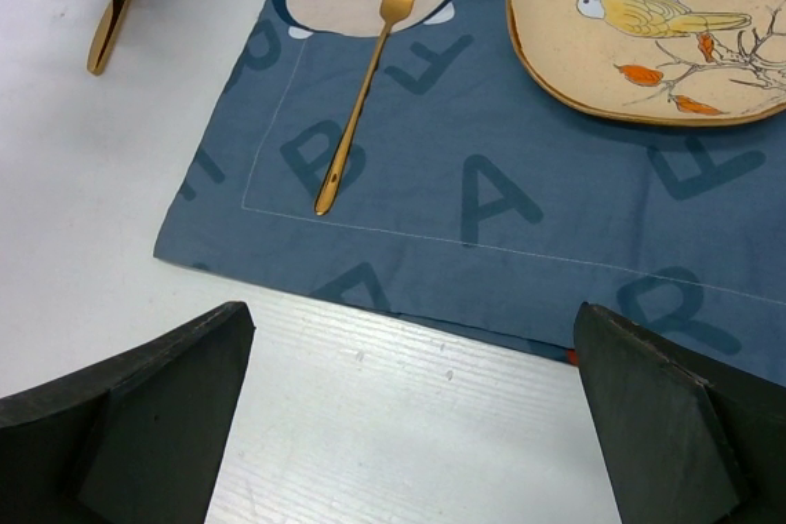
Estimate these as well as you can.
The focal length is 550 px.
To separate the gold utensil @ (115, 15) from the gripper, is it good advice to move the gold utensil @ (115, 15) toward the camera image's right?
no
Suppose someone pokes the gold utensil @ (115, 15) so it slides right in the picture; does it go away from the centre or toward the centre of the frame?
toward the centre
